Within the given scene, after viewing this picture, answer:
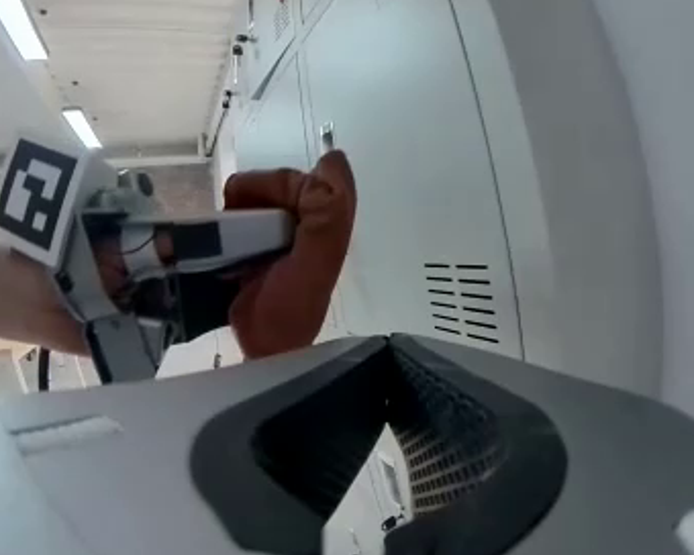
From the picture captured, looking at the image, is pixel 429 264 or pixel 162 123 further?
pixel 162 123

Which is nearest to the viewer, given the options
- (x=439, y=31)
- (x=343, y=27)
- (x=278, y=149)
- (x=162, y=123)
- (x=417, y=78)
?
(x=439, y=31)

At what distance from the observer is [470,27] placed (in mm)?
148

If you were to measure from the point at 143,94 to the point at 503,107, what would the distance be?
13.971 ft

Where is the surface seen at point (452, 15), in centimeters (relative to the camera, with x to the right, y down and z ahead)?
(7.2, -18.2, 15.6)

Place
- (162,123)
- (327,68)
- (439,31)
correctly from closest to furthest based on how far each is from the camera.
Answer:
(439,31)
(327,68)
(162,123)

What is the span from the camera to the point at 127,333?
17.4 cm

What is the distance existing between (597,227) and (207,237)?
0.244 metres

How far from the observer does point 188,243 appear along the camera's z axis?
16.9 cm

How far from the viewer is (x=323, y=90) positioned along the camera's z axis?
0.340 m

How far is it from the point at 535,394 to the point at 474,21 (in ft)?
0.702

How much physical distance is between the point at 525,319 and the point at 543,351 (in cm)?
2.4

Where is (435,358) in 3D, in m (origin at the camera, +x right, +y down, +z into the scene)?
(0.027, 0.026, 0.097)

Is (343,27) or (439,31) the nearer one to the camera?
(439,31)

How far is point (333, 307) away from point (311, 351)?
34.7cm

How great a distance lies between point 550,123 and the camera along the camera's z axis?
148mm

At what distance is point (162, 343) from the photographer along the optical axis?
0.187m

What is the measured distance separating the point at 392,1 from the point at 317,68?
169mm

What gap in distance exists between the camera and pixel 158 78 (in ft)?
8.756

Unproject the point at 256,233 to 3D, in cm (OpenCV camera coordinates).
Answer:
(-5.4, -2.5, 18.2)

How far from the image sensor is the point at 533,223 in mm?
161

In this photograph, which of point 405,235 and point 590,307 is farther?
point 405,235

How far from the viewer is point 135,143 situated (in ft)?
14.013
